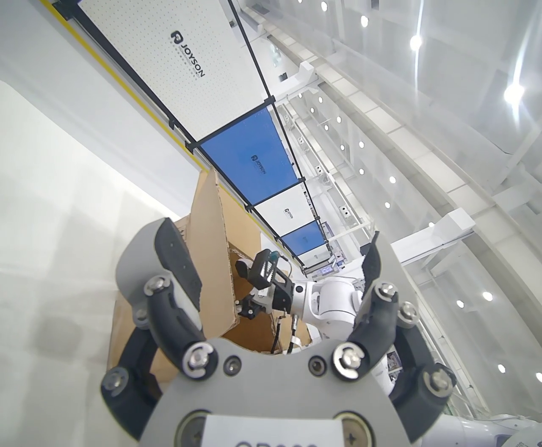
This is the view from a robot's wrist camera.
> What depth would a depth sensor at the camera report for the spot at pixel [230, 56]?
181 centimeters
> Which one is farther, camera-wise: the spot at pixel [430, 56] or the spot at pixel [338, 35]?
the spot at pixel [338, 35]
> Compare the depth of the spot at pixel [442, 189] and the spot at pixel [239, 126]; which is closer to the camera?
the spot at pixel [239, 126]
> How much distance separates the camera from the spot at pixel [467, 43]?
517 centimeters
